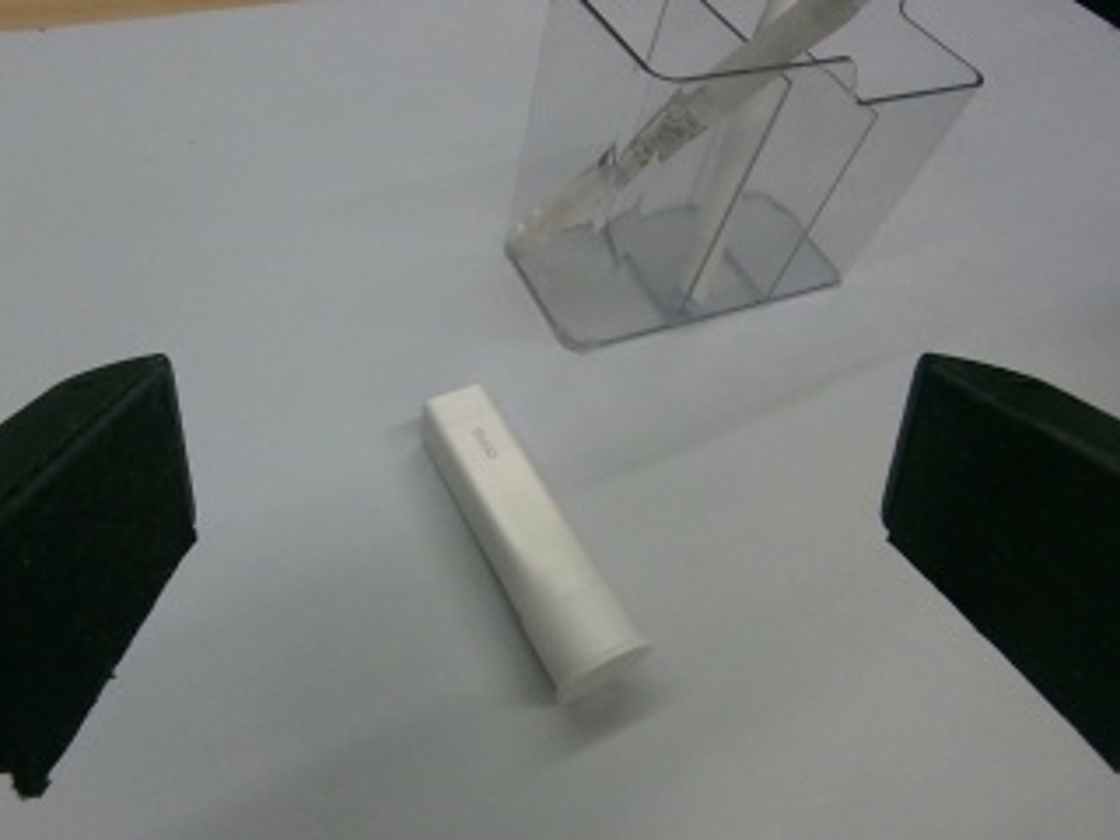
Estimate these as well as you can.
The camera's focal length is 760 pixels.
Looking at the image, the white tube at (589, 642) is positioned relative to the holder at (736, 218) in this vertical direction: down.
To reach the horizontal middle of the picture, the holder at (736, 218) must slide left.
